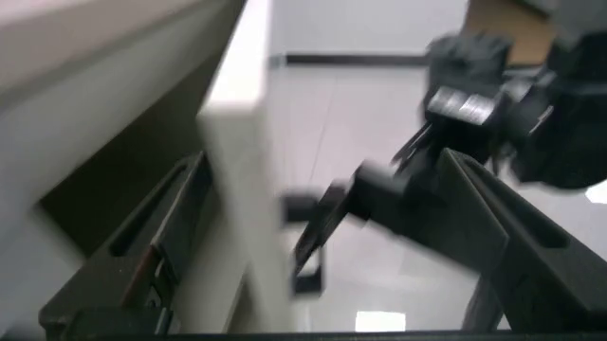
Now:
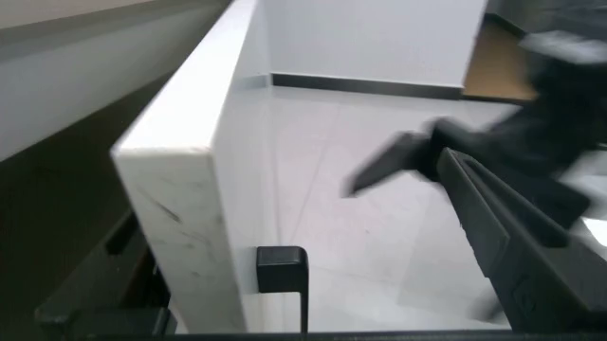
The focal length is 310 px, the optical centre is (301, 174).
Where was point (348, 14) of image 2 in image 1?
out of view
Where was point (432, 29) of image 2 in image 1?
out of view
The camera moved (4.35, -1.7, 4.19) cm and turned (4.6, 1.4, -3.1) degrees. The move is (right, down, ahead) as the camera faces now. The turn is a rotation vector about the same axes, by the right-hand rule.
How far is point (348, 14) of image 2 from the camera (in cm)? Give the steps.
Same point in image 1: out of view, so can't triangulate
Depth by eye ≈ 129.1 cm
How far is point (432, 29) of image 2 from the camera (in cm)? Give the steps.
Same point in image 1: out of view, so can't triangulate
Depth by eye ≈ 131.1 cm
